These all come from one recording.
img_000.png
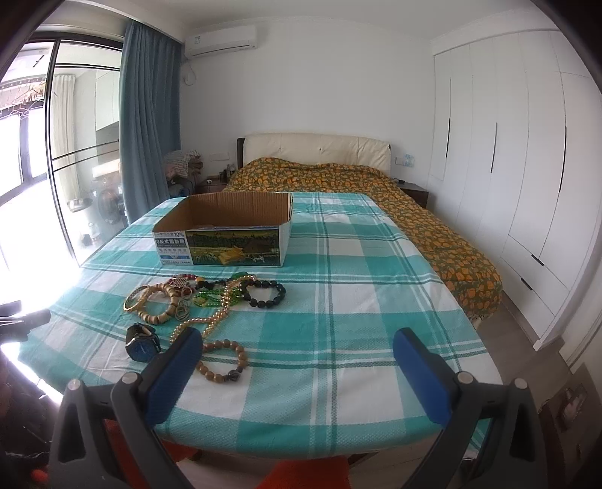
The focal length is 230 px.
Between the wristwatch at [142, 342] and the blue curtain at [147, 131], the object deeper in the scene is the blue curtain.
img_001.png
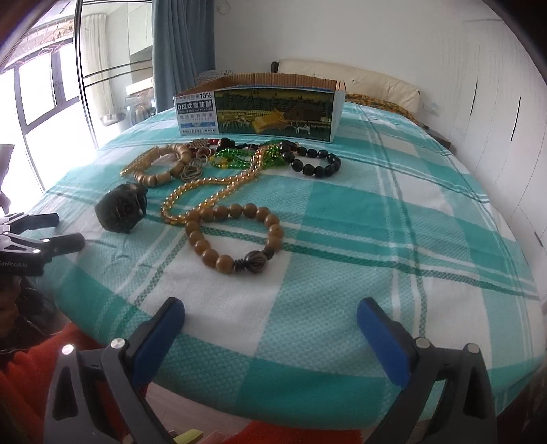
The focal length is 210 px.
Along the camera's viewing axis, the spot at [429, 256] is 0.14 m out.
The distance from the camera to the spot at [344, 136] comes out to 0.32 m.
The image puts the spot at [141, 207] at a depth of 0.16 m.
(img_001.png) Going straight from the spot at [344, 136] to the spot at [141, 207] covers 0.33 m.
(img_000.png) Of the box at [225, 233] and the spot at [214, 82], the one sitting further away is the spot at [214, 82].
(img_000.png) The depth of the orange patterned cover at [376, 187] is 2.12 m.
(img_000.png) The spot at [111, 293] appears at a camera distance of 0.36 m.
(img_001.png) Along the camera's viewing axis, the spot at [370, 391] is 0.08 m out.
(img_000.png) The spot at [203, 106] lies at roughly 2.17 m from the camera.
